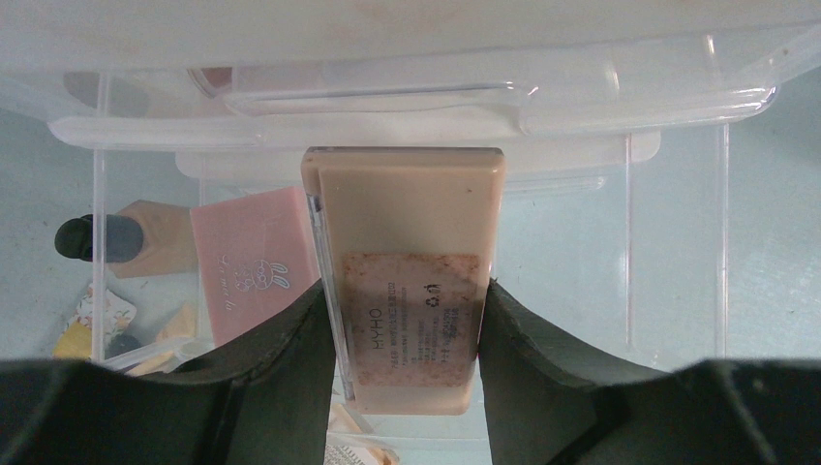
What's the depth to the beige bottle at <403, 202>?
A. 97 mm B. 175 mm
A. 97 mm
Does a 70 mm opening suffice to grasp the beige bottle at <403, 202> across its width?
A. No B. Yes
B. Yes
